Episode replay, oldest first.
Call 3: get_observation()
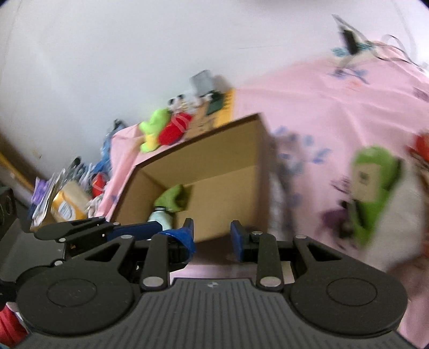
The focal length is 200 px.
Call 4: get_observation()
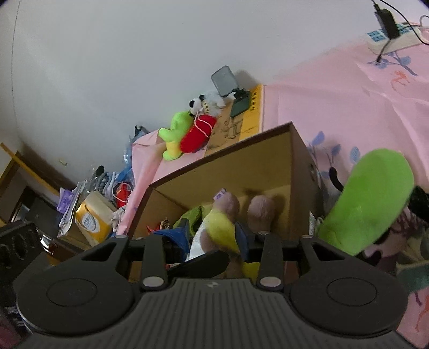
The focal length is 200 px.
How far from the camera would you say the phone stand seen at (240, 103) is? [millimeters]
582
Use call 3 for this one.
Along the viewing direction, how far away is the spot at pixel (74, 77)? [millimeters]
691
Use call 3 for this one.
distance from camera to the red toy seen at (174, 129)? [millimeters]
685
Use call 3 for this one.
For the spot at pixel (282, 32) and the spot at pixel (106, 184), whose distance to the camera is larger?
spot at pixel (106, 184)
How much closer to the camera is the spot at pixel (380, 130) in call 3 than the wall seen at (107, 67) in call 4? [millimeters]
373
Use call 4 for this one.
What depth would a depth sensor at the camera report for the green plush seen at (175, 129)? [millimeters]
672
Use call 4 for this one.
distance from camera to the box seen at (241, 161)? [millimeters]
292
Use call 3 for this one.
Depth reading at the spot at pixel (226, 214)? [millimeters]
358
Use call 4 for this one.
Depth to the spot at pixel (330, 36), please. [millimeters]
386
